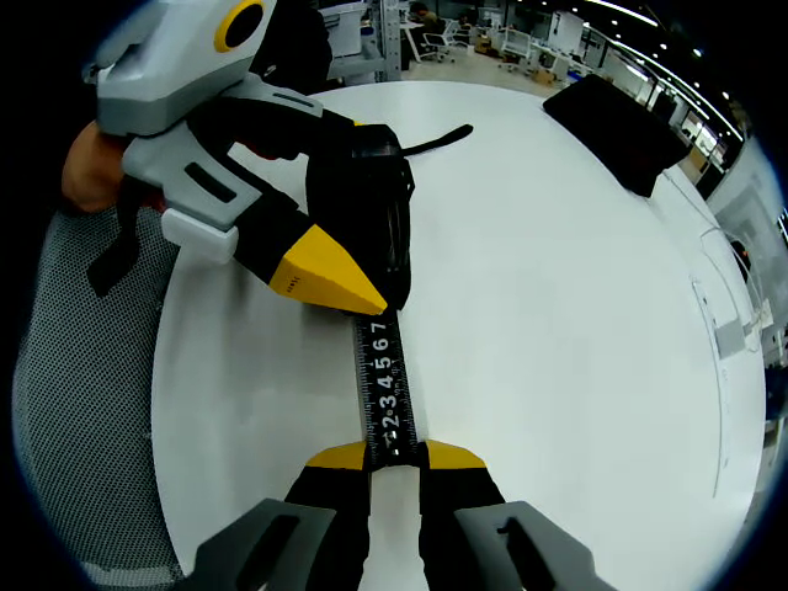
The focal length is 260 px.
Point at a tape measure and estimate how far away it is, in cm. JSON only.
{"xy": [384, 393], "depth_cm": 11.3}
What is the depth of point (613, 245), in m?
0.17
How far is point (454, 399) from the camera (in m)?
0.13
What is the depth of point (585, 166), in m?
0.22
